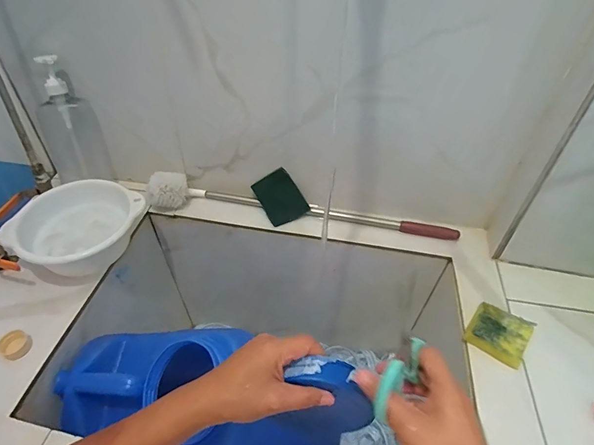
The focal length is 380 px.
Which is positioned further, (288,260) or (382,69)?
(288,260)

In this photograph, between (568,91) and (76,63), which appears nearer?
(568,91)

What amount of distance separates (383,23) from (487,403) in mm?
524

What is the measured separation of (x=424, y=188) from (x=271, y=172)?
27.8cm

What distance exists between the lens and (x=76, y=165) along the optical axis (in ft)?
2.394

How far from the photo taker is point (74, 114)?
26.07 inches

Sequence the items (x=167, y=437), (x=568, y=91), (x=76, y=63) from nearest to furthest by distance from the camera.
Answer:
1. (x=167, y=437)
2. (x=568, y=91)
3. (x=76, y=63)

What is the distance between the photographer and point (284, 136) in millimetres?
691

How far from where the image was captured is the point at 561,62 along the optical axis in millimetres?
545

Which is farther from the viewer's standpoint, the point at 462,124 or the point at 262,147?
the point at 262,147

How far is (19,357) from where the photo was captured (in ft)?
1.690

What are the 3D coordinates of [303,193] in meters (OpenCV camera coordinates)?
(0.010, -0.055, 0.736)

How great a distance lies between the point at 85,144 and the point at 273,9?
17.16 inches

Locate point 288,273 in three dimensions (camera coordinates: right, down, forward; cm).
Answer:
(-1.9, 10.6, 79.5)

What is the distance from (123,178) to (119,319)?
1.007ft

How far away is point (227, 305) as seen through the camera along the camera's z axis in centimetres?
83.8

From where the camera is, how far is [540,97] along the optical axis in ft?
1.885

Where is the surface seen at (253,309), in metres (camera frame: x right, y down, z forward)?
(-0.097, 0.191, 0.834)

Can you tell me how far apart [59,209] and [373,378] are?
62.0 centimetres

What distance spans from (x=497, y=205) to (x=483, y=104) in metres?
0.193

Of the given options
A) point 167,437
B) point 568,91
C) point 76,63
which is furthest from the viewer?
point 76,63

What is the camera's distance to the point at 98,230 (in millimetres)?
646

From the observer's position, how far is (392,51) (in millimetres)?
562
